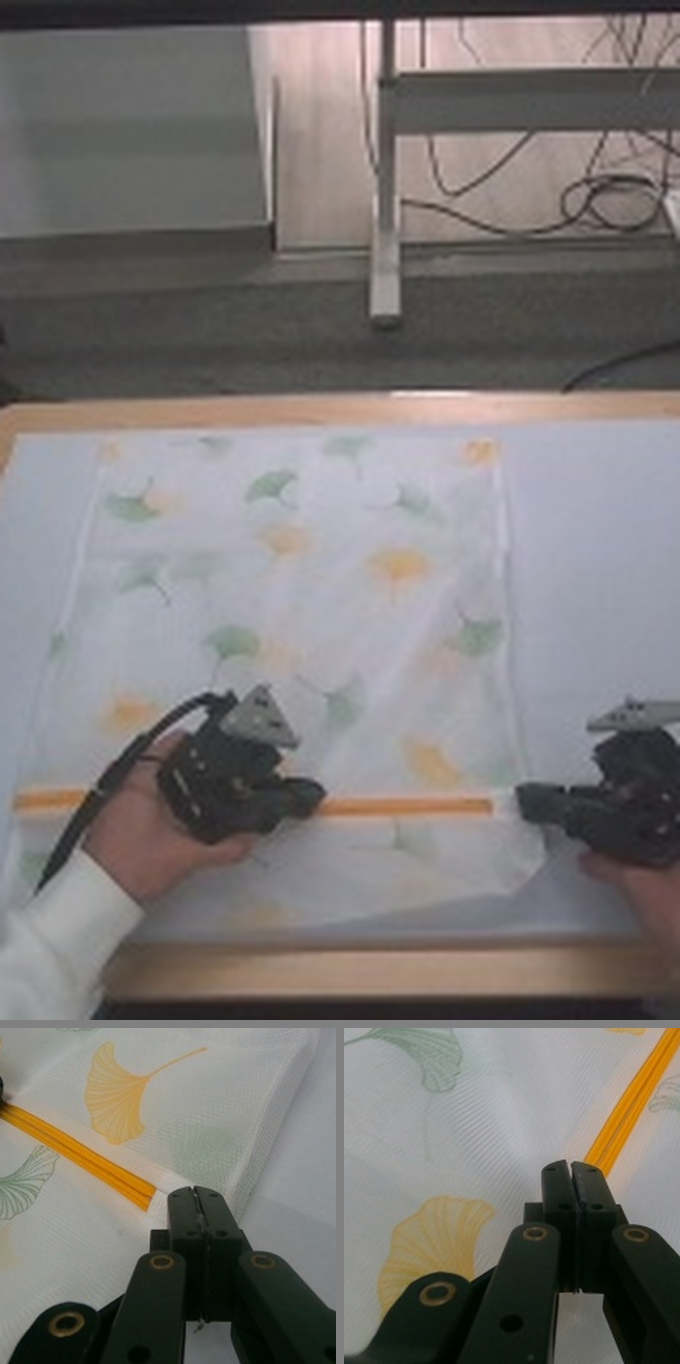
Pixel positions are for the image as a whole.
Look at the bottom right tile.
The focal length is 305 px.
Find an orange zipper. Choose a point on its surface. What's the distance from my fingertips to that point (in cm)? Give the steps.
Where the fingertips would meet: at (561, 1183), depth ≈ 10.8 cm
Orange zipper: at (633, 1100), depth ≈ 13.2 cm
Ahead = object depth - fingertip depth = 13.2 - 10.8 = 2.4 cm
Right of the fingertips ≈ 3.2 cm
Down from the fingertips ≈ -3.7 cm
Distance = √(ahead² + right² + down²) = √(2.4² + 3.2² + (-3.7)²) = 5.4 cm
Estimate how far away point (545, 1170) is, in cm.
10.0
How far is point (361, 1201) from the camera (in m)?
0.10
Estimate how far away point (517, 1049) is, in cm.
13.2
